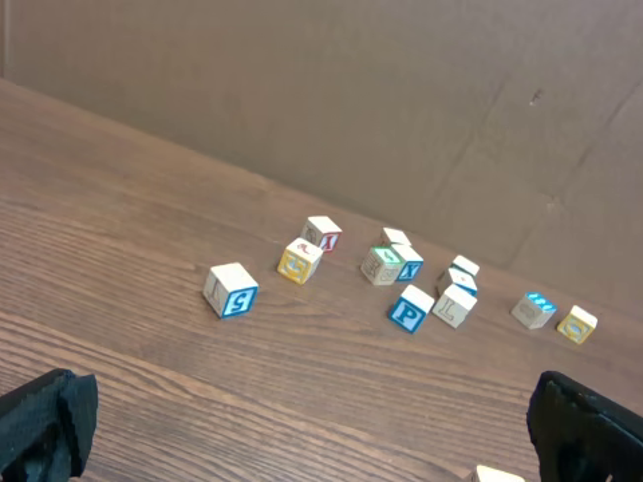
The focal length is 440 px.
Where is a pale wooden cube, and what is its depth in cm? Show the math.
Position in the image: (231, 289)
Edge pixels: (212, 268), (247, 311)
Size in the image = √((247 − 212)² + (311 − 268)²) = 55 px
Actual size ≈ 4.6 cm
Distance from the camera = focal length × actual size ÷ size in the image = 440 × 4.6 ÷ 55 = 36.8 cm
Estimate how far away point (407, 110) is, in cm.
56.6
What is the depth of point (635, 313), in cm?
66.0
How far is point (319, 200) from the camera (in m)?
0.616
